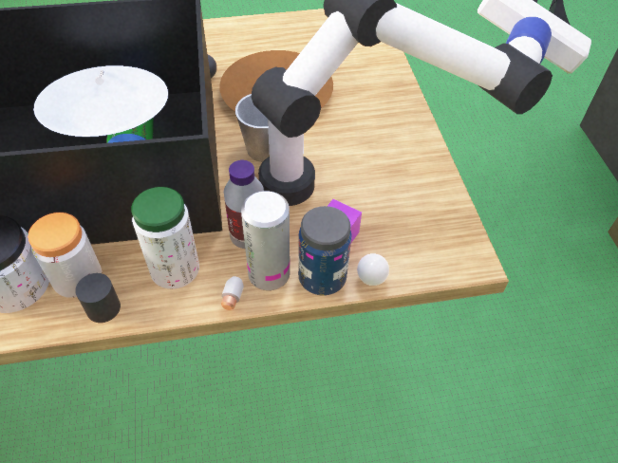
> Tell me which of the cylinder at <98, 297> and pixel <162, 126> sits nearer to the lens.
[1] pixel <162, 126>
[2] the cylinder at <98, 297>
[2]
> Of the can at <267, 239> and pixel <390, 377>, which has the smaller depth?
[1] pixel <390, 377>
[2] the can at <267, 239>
[2]
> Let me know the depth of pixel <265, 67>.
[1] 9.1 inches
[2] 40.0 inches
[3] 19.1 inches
[2]
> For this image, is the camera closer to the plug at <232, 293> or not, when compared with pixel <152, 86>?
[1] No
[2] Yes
[2]
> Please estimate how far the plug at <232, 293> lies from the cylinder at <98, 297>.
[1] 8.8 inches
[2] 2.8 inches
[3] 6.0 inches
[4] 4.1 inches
[3]
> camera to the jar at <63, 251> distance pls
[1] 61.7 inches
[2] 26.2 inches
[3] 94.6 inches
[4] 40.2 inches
[2]
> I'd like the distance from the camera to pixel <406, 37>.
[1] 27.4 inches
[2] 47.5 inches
[1]
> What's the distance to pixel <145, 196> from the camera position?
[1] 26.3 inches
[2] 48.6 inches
[1]
